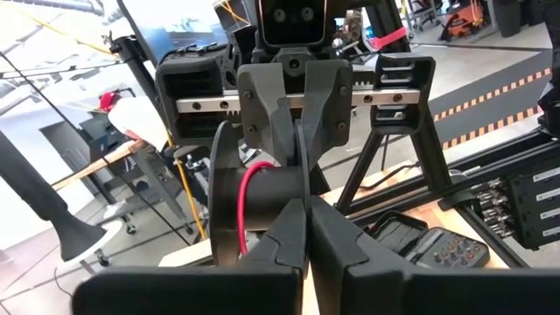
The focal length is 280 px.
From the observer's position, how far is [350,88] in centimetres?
17.7

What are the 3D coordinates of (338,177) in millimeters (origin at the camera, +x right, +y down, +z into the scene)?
(466, 140, 2369)

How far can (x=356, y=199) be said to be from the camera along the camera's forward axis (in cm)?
63.5

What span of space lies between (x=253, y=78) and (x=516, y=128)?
2.23 metres

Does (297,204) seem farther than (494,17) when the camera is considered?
No

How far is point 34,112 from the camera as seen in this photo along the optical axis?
159.11 inches

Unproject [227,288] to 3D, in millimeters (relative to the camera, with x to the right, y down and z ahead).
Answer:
(-7, 16, 35)

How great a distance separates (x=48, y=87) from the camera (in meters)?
3.95

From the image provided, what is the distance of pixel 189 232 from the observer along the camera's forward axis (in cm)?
265.9

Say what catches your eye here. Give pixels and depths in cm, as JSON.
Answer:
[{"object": "black reel", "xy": [254, 210], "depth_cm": 11.3}]

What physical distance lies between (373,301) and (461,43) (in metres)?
4.91

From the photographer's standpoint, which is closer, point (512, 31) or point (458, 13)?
point (512, 31)

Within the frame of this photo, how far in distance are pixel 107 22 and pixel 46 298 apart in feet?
10.76

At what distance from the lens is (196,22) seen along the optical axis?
3.648 ft

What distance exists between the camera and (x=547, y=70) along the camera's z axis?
225.2 centimetres

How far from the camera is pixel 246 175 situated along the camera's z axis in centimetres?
11.6

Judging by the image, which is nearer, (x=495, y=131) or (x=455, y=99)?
(x=495, y=131)

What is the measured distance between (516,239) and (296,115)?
0.62m
